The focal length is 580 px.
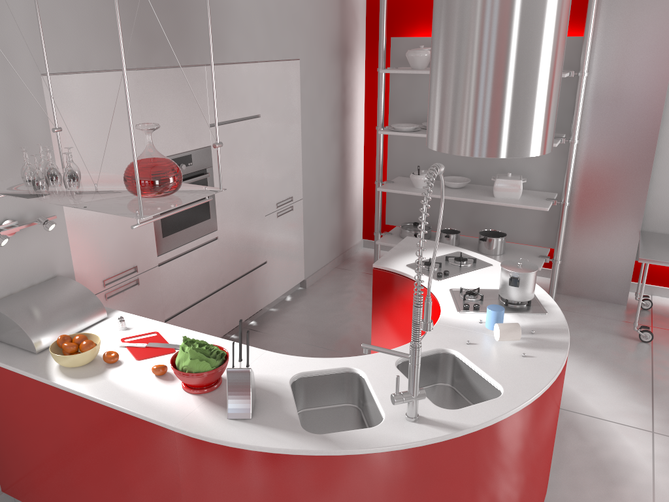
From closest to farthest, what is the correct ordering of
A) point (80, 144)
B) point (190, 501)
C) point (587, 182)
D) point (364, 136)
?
point (190, 501) → point (80, 144) → point (587, 182) → point (364, 136)

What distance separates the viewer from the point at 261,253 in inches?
183

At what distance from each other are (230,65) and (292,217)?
1484 millimetres

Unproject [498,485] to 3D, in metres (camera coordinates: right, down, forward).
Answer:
(0.64, 0.92, 2.26)

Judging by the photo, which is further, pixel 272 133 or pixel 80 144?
pixel 272 133

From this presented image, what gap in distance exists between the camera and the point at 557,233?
4857 millimetres

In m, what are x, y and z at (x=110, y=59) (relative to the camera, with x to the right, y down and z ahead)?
(-1.18, -1.01, 3.05)

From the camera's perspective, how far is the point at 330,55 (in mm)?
5159

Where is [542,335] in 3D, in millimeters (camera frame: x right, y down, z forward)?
(974, 396, 2711)

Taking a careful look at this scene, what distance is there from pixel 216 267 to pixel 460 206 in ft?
8.28

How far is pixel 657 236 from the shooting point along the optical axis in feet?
15.3

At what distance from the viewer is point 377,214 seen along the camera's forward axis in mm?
5564

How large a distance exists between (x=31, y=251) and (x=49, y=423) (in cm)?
85

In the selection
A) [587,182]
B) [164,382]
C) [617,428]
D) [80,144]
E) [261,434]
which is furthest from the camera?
[587,182]

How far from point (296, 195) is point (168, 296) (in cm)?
166

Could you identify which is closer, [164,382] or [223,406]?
[223,406]

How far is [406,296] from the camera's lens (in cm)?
347

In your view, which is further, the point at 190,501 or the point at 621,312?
the point at 621,312

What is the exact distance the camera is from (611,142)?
15.4 ft

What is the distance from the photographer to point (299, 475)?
78.6 inches

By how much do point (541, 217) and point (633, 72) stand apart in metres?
1.37

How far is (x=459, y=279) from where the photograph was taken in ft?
11.0

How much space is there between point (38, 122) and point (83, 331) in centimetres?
101
